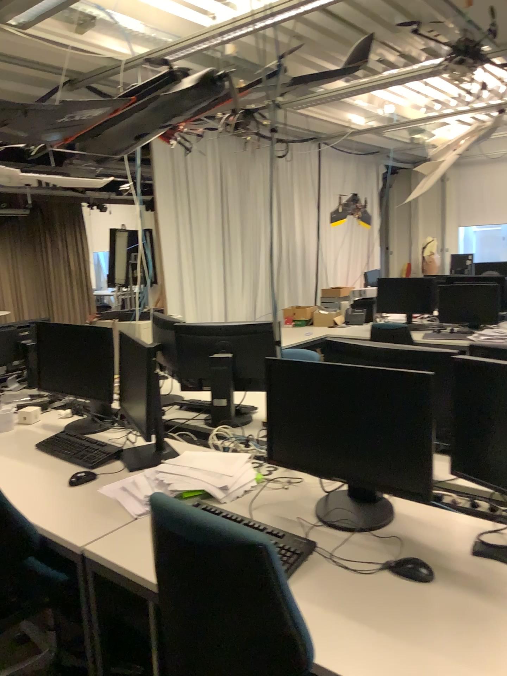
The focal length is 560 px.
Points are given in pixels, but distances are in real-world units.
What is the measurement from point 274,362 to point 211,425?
3.20 ft

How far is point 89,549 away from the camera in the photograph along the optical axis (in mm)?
1639

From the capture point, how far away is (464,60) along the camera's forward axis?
8.06ft

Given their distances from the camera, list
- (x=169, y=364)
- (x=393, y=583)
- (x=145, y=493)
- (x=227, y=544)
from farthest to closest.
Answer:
(x=169, y=364), (x=145, y=493), (x=393, y=583), (x=227, y=544)

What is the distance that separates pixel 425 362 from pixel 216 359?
131 cm

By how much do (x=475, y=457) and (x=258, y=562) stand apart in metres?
0.77

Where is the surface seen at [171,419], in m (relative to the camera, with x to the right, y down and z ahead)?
(-0.40, 0.44, 2.77)

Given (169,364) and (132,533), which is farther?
(169,364)

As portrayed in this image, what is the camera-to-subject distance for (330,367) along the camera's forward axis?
1725 mm

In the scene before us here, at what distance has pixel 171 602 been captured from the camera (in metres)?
1.18

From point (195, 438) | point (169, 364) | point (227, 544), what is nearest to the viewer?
point (227, 544)

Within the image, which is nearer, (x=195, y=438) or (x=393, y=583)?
(x=393, y=583)

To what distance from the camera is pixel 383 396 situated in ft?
5.27

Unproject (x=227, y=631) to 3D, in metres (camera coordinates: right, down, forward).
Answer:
(-0.05, 0.59, 1.10)

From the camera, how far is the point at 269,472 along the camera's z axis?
2.10 m

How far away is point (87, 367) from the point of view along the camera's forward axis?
284 cm

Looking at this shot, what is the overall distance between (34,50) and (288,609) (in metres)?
3.51

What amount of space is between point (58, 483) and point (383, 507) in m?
1.18

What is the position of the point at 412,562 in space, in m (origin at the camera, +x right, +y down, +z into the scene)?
(0.42, 0.60, 1.46)

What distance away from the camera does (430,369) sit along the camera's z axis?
156cm

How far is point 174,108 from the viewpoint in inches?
76.9

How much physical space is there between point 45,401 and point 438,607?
8.36 ft

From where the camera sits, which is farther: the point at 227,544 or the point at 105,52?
the point at 105,52
